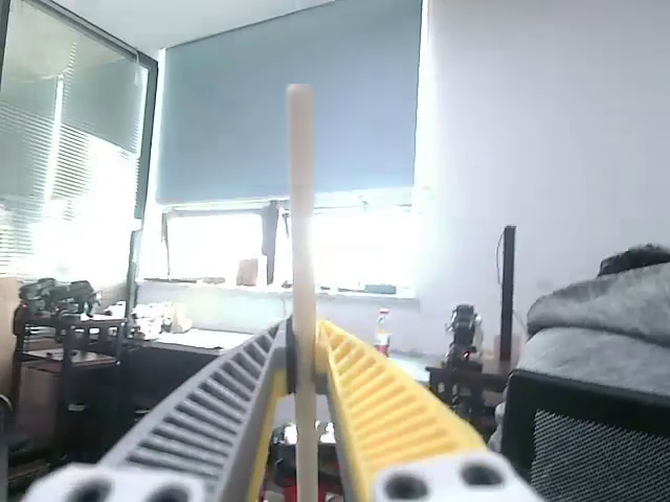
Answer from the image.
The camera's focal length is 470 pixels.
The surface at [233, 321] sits 244.1 cm from the camera.
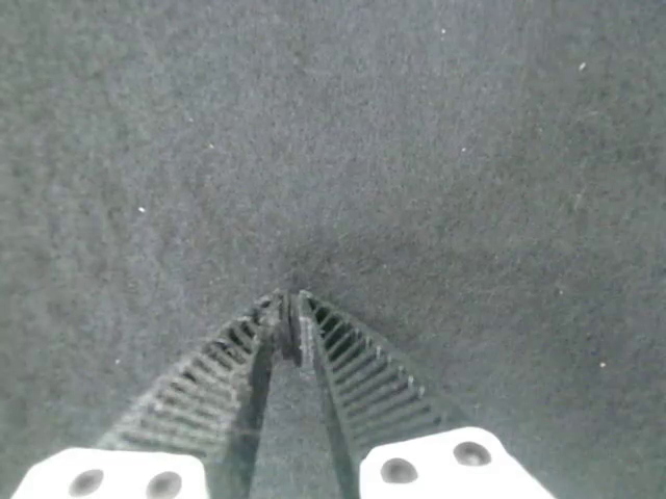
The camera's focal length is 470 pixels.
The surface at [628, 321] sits 13.3 cm from the camera.
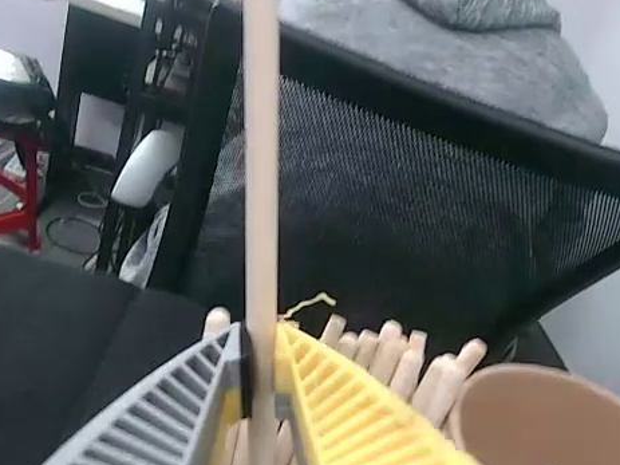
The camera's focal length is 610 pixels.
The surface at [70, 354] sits 38.8 cm from the camera.
